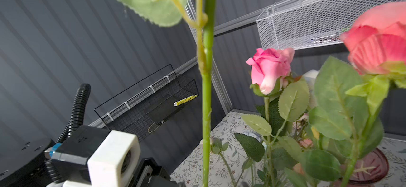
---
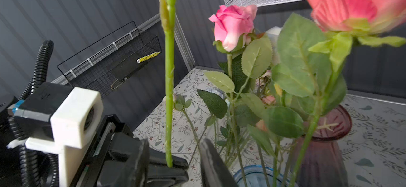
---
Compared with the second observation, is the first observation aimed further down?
no

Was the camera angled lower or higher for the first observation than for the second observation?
higher

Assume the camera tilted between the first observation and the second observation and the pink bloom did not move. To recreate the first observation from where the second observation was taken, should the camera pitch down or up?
up

